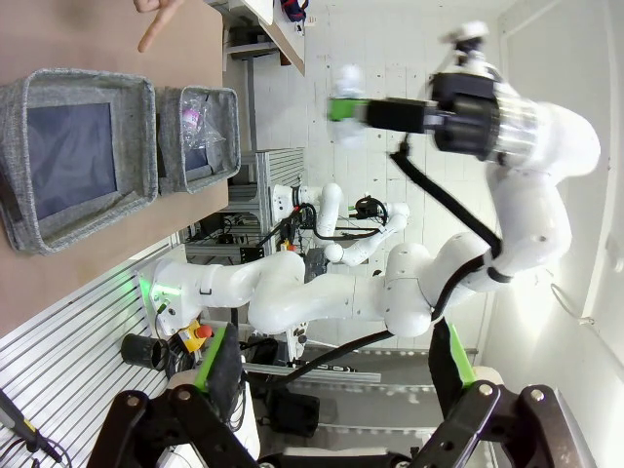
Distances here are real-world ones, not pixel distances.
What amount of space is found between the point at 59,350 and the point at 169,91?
1.842ft

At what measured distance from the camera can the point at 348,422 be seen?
10.416ft

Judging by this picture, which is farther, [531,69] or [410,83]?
[410,83]

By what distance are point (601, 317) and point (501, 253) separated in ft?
6.121

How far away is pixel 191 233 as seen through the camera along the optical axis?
216.9 cm

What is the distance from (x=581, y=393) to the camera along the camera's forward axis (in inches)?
64.10

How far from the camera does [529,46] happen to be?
2262mm

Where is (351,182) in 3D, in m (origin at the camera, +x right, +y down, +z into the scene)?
(0.368, -0.575, 3.566)

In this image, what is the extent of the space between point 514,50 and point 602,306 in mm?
2383

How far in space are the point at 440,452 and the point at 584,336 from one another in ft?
7.881

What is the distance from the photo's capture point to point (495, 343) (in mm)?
3294

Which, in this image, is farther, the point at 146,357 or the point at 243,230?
the point at 243,230

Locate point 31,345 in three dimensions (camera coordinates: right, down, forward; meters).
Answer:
(-0.522, 0.195, 0.479)

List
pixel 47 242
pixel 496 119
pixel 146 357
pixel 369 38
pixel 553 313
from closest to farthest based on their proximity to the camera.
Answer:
pixel 496 119 < pixel 47 242 < pixel 146 357 < pixel 553 313 < pixel 369 38

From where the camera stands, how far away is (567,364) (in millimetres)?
1862

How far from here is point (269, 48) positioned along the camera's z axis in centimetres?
261.6

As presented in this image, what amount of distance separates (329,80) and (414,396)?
3.401m

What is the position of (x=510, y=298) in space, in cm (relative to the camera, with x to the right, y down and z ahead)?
(187.8, 57.3, 303.0)

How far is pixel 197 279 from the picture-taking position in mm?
875

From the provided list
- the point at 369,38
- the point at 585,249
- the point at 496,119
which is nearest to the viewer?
the point at 496,119

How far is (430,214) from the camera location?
11.430ft

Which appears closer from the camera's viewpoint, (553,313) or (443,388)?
(443,388)

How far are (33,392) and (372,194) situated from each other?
11.050 ft
